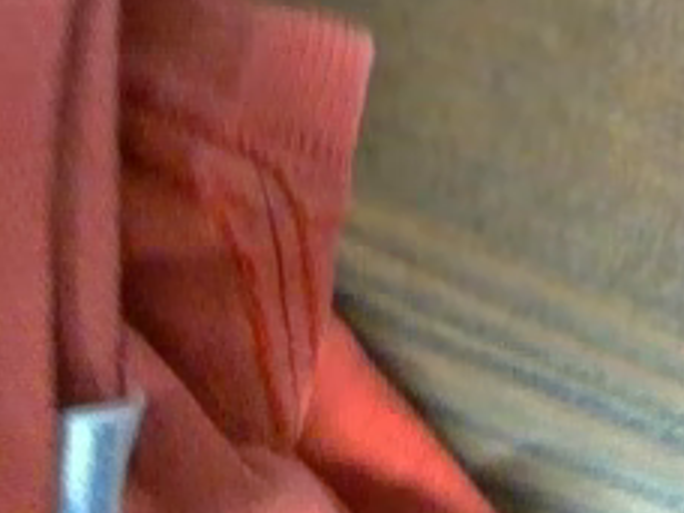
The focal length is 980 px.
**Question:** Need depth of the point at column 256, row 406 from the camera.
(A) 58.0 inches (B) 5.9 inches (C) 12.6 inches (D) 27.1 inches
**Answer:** (B) 5.9 inches

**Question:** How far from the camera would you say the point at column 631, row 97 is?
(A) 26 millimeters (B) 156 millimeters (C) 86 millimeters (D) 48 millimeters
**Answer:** (B) 156 millimeters

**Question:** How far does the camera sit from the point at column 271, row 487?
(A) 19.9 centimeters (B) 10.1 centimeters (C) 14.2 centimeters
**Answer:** (C) 14.2 centimeters

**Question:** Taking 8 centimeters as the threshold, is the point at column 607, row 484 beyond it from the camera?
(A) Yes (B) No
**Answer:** (A) Yes

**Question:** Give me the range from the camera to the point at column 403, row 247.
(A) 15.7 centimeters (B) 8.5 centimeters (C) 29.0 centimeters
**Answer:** (A) 15.7 centimeters

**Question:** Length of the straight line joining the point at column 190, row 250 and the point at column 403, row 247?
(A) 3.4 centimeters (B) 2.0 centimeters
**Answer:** (A) 3.4 centimeters

